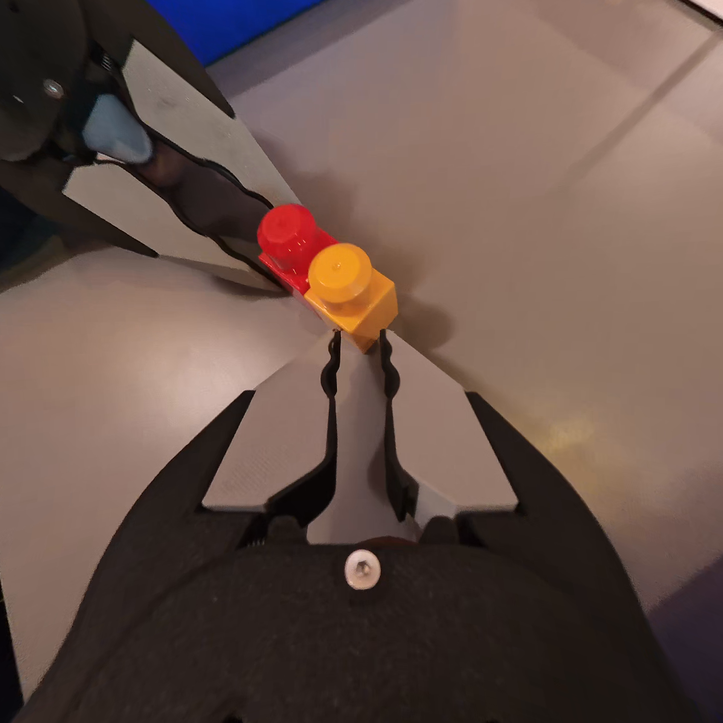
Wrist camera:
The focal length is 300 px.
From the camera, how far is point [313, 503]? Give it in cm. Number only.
7.2

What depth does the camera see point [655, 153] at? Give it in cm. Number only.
16.9

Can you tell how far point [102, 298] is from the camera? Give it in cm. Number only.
21.2

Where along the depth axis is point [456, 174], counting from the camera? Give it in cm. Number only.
18.7

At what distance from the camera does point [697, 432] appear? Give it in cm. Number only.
13.8

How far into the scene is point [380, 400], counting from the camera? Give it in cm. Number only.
16.5

